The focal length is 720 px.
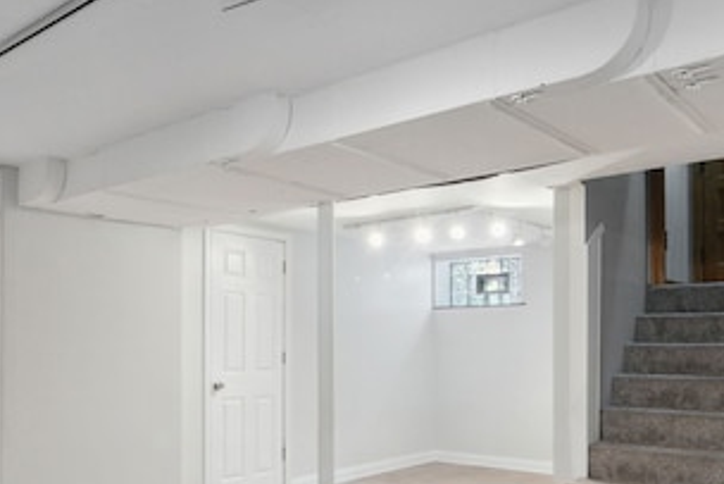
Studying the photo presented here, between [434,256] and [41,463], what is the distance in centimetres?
486

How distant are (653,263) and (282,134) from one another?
373cm

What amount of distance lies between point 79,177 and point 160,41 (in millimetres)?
1675

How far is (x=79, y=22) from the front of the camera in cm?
241

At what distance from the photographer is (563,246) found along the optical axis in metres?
4.51

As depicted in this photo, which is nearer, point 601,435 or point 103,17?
point 103,17

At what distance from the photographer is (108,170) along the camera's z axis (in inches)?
149

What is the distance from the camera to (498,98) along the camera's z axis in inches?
98.5

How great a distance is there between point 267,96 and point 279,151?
225 mm

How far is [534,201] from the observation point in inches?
204

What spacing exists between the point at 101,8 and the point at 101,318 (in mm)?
2667

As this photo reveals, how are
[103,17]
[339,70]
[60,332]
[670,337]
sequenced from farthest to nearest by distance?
[670,337] > [60,332] > [339,70] > [103,17]

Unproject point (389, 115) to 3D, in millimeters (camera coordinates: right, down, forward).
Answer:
(95, -450, 2764)

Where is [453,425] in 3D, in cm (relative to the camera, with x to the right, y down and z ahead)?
(98, 198, 761)

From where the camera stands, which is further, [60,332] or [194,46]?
[60,332]

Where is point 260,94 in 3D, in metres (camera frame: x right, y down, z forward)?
(-0.43, -0.60, 3.10)

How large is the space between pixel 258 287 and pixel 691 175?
12.7ft

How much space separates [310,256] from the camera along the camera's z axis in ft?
21.5

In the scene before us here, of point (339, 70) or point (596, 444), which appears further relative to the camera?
point (596, 444)

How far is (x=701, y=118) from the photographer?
2772mm

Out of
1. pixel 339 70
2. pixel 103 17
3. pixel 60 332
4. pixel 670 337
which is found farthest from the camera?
pixel 670 337

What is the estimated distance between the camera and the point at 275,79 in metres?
2.95

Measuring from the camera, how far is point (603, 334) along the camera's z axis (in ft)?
15.6
